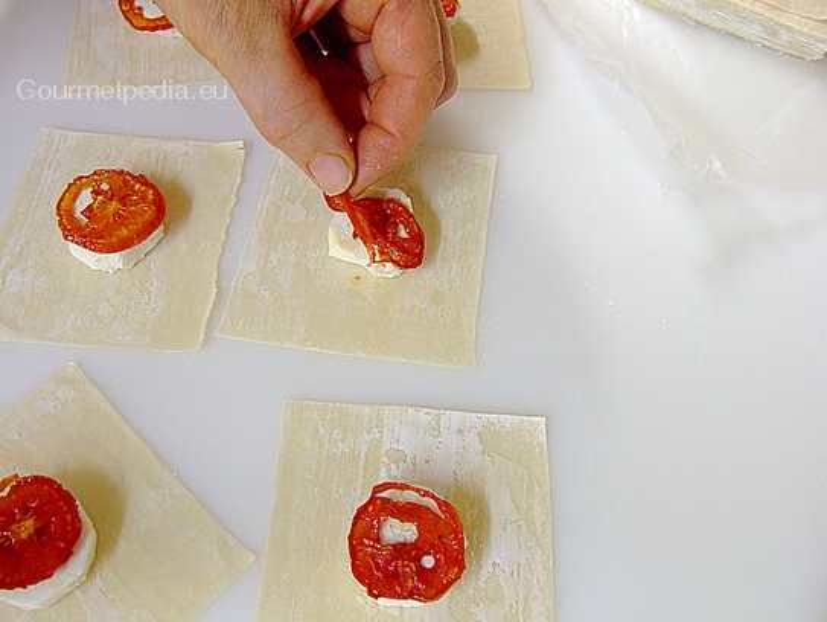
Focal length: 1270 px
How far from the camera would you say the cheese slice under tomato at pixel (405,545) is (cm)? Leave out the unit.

43.5

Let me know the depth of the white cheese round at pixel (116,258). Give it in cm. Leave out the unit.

49.1

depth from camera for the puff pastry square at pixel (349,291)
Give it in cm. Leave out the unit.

50.1

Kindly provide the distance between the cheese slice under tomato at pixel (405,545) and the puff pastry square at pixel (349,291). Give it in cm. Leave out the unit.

11.2

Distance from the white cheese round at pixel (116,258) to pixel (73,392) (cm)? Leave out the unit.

5.5

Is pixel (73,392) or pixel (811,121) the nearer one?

pixel (73,392)

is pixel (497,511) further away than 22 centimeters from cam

yes

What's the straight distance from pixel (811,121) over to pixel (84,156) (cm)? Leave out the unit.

31.7

